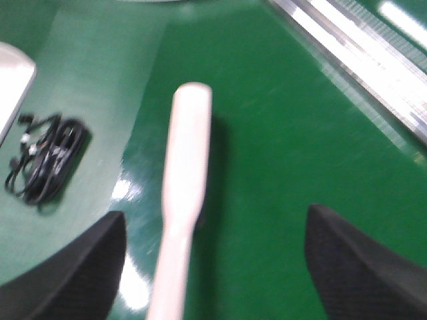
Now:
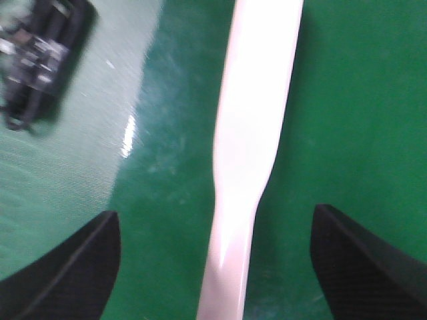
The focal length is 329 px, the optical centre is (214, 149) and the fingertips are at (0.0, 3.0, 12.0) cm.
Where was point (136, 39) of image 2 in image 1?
[116, 146]
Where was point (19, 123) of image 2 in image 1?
[36, 200]
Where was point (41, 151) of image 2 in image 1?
[46, 224]
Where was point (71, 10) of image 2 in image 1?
[75, 131]
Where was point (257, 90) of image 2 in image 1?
[188, 155]
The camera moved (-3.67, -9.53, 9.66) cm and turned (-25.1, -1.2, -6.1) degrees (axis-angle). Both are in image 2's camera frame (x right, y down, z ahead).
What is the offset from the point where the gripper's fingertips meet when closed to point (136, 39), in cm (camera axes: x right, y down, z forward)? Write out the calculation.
In image 1: (116, 146)
Lens distortion: small
With the camera's turn undone = (116, 146) rotated by (25.1, 1.2, 6.1) degrees = (122, -20)
Shift in y = -20 - 39 = -59 px
Pixels from centre = -20 - 149 = -169 px
Depth = (focal length * move down - pixels from centre * move ahead) / shift = (329 * (-9.53) - (-169) * 9.66) / (-59) = (-3135.37 - (-1632.54)) / (-59) = -1502.83 / (-59) = 25.5 cm
Right of the camera = (x - centre x) * depth / focal length = (136 - 214) * 25.5 / 329 = -6.0 cm
Down from the camera = (y - centre y) * depth / focal length = (39 - 149) * 25.5 / 329 = -8.5 cm
From the fingertips = (right, down, depth) - fingertips = (-6.0, -8.5, 25.5) - (0.0, 3.0, 12.0) = (-6.0, -11.5, 13.5) cm
Between the fingers? no
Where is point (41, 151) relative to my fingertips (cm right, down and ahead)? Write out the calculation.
In image 1: (46, 224)
Lens distortion: small
With the camera's turn undone = (46, 224) rotated by (25.1, 1.2, 6.1) degrees = (54, 60)
Shift in y = 60 - 151 = -91 px
Pixels from centre = 60 - 149 = -89 px
Depth = (focal length * move down - pixels from centre * move ahead) / shift = (329 * (-9.53) - (-89) * 9.66) / (-91) = (-3135.37 - (-859.74)) / (-91) = -2275.63 / (-91) = 25.0 cm
Right of the camera = (x - centre x) * depth / focal length = (41 - 214) * 25.0 / 329 = -13.1 cm
Down from the camera = (y - centre y) * depth / focal length = (151 - 149) * 25.0 / 329 = 0.2 cm
From the fingertips = (right, down, depth) - fingertips = (-13.1, 0.2, 25.0) - (0.0, 3.0, 12.0) = (-13.1, -2.8, 13.0) cm
Between the fingers? no
